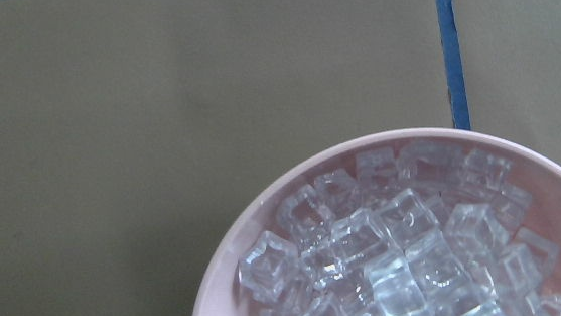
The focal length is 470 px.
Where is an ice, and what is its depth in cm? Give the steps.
Position in the image: (267, 267)
Endpoints: (251, 290), (286, 240)
Size in the image = √((286 − 251)² + (290 − 240)²) = 61 px
Actual size ≈ 3.0 cm
Depth = focal length × actual size ÷ size in the image = 470 × 3.0 ÷ 61 = 23.1 cm
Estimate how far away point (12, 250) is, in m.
0.301
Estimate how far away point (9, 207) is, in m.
0.300
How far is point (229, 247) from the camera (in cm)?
19.9
